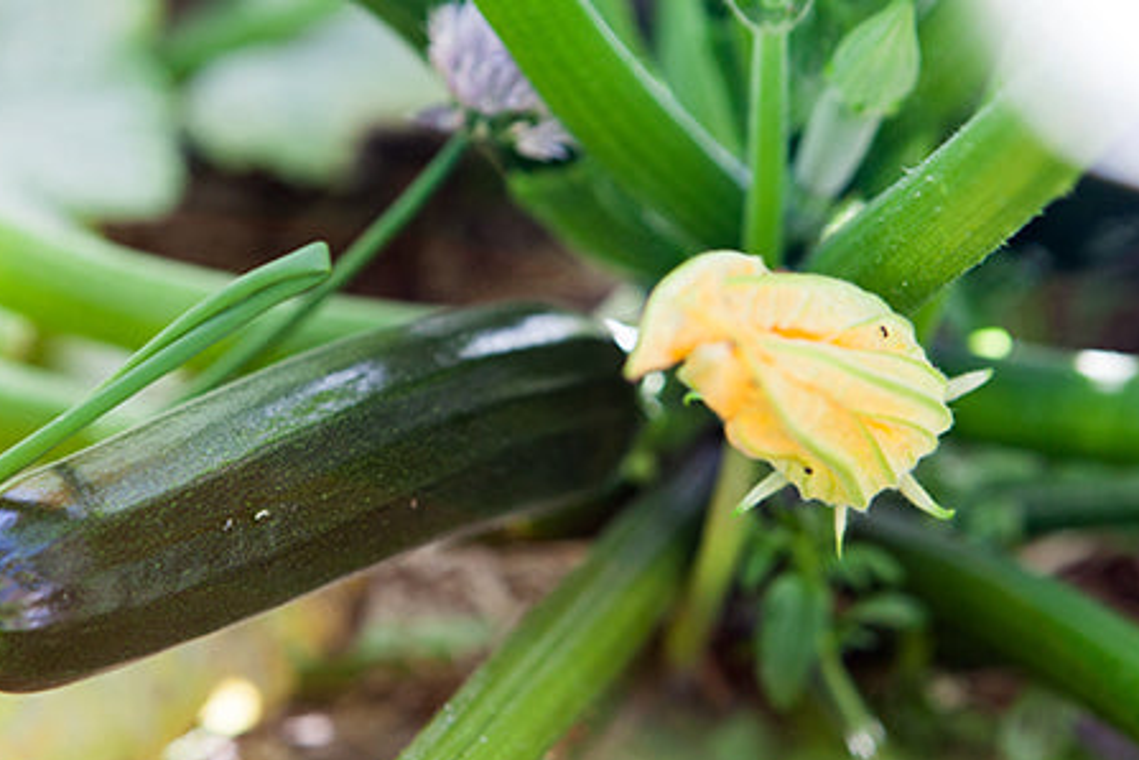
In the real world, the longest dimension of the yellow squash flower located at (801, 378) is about 7.4 centimetres.
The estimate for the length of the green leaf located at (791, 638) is 3.6 centimetres.
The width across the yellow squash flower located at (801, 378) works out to 5.0 centimetres.
